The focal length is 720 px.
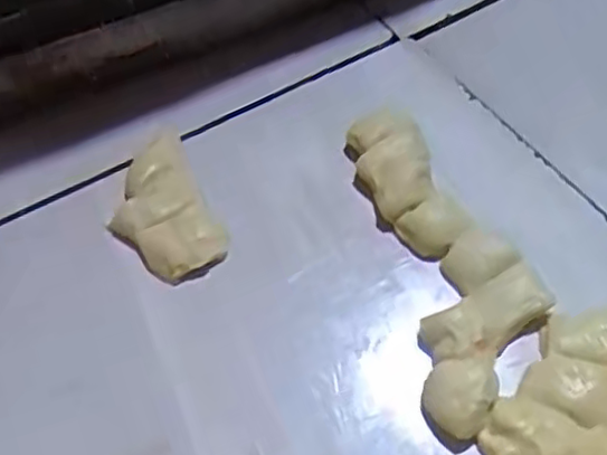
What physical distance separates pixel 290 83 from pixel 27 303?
256 millimetres

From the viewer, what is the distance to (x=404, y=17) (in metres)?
0.601

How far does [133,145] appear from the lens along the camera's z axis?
0.530 meters

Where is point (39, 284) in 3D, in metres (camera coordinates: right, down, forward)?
(-0.179, 0.039, 0.487)

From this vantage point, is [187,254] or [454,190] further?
[454,190]

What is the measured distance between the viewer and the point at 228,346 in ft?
1.562

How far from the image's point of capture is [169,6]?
53.6cm

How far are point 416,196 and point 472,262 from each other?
5.8cm

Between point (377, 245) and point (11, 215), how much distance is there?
0.255 meters

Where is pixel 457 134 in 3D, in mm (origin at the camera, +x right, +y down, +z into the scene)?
(117, -70, 539)

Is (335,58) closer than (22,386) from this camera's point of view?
No

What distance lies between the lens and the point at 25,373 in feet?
1.551

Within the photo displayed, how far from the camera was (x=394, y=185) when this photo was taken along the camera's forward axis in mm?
485

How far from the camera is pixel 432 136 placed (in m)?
0.541

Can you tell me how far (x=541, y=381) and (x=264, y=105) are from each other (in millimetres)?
291

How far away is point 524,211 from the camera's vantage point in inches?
20.99

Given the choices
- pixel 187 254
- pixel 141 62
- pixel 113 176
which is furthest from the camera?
pixel 141 62

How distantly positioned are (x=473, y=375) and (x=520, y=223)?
0.173 m

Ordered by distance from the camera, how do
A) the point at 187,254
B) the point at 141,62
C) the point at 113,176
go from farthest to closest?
the point at 141,62 > the point at 113,176 > the point at 187,254

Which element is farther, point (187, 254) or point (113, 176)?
point (113, 176)

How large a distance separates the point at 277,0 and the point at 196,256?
0.756ft

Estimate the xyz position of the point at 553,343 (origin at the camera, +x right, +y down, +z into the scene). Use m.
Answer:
(0.147, 0.068, 0.419)

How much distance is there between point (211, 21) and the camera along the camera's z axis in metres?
0.561
